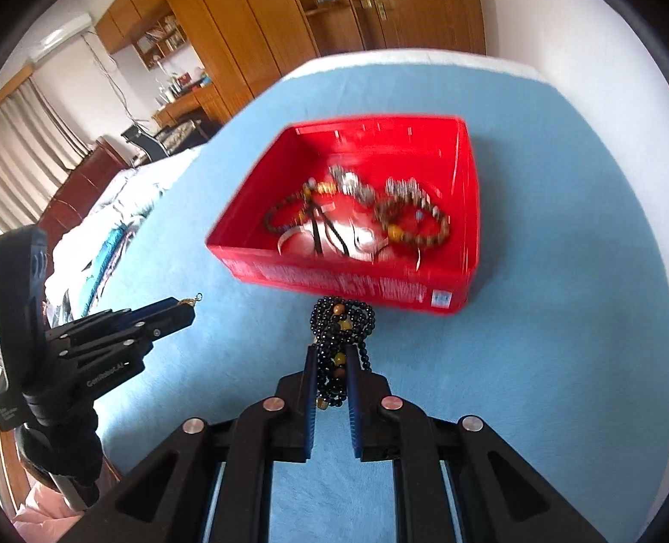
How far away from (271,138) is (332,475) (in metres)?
0.56

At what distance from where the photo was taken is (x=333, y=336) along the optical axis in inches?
4.77

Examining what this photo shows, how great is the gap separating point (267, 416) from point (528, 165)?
1.405 ft

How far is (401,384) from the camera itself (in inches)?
7.63

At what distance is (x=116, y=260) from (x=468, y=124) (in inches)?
53.69

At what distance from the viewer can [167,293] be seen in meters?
0.32

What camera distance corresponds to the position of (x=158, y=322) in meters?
0.15

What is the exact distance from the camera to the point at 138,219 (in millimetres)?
1083

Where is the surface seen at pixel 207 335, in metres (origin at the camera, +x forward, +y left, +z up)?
(0.266, 0.143, -0.071)

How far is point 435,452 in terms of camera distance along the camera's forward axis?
50 millimetres

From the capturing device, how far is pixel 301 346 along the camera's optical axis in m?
0.23

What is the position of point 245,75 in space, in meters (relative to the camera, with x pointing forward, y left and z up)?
(1.821, 0.804, 1.828)

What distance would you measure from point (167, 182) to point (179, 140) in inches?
39.62

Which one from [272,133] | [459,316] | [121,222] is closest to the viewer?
[459,316]

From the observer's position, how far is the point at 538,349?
0.565ft

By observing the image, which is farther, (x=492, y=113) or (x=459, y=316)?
(x=492, y=113)

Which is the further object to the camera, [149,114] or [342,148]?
[149,114]

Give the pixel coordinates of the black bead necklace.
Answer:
[339, 337]
